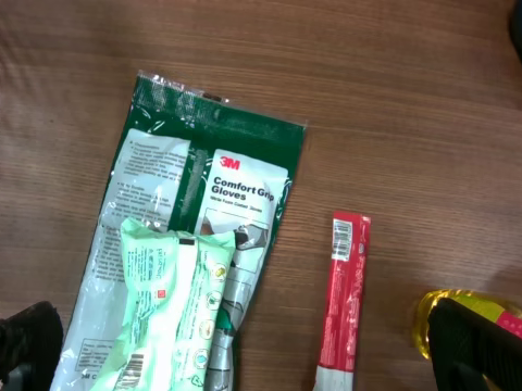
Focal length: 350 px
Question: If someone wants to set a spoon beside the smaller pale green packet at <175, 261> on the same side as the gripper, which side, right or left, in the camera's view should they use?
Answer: Right.

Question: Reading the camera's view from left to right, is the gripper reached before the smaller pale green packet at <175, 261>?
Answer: No.

